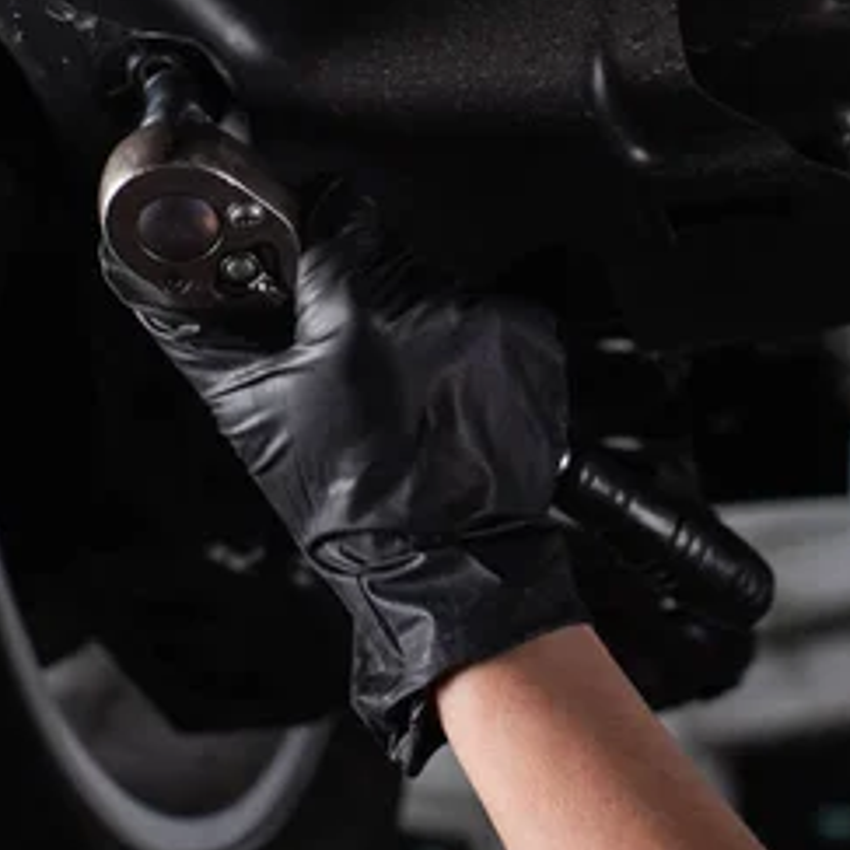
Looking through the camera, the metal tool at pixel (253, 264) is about 0.977 meters away.
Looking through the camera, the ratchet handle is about 1.083 meters away.
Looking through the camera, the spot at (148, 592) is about 1.236 meters away.
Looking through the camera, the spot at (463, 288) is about 1.021 meters away.
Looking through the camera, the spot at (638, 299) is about 1.065 meters away.
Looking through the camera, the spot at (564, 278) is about 1.081 meters away.
